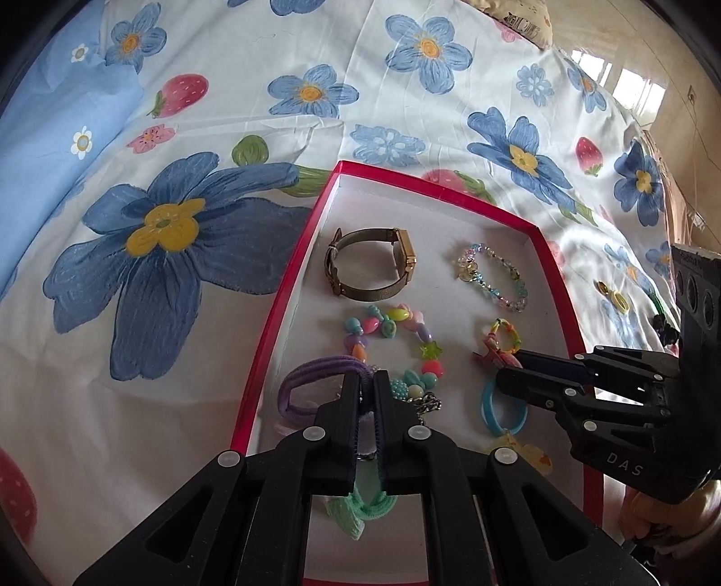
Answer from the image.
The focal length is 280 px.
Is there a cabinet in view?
no
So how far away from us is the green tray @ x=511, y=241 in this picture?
not in view
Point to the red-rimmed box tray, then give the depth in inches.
x=288, y=289, 5.6 in
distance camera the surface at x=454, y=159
14.5 in
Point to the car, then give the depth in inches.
not in the image
